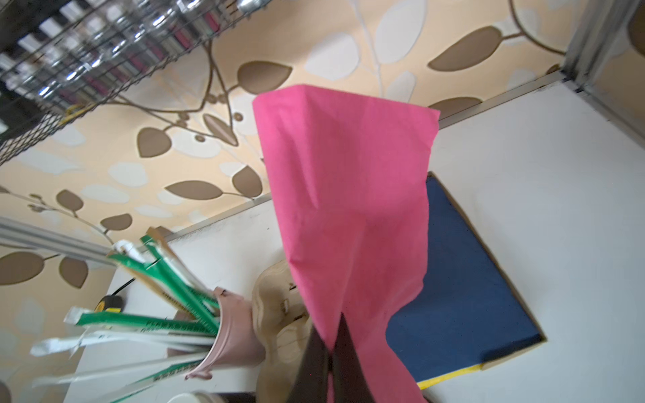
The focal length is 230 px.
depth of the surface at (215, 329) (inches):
12
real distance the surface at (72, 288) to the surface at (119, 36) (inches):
31
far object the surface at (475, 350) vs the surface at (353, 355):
surface at (475, 350)
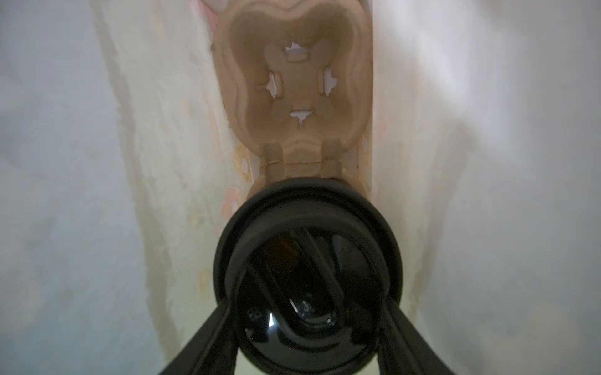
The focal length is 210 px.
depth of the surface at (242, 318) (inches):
4
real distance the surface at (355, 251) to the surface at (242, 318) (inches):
2
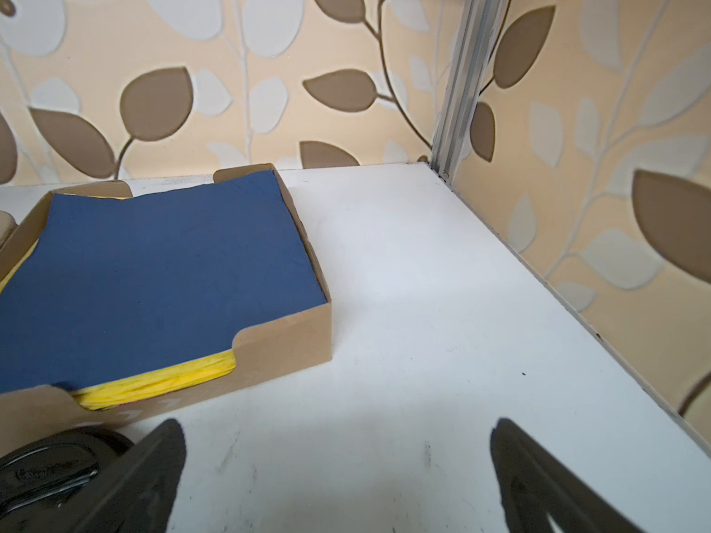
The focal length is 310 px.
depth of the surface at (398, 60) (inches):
18
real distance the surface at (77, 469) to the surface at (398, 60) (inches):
20
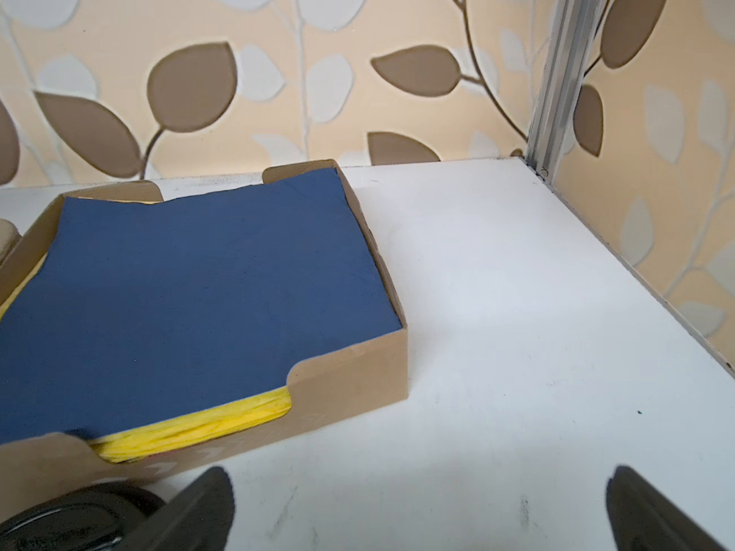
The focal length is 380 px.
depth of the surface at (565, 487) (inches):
7
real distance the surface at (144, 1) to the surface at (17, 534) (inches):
16
